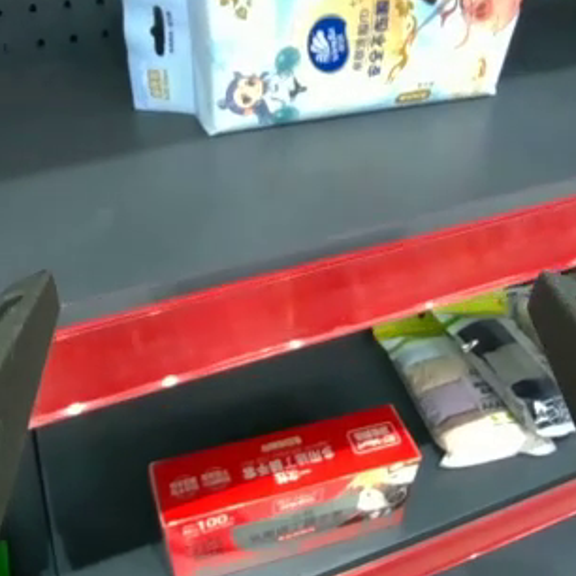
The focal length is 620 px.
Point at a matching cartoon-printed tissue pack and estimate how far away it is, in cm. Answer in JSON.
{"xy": [319, 32], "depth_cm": 35.5}
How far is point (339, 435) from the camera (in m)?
0.57
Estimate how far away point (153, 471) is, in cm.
55.2
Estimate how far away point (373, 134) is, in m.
0.38
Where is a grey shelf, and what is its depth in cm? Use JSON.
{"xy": [215, 194], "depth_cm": 33.7}
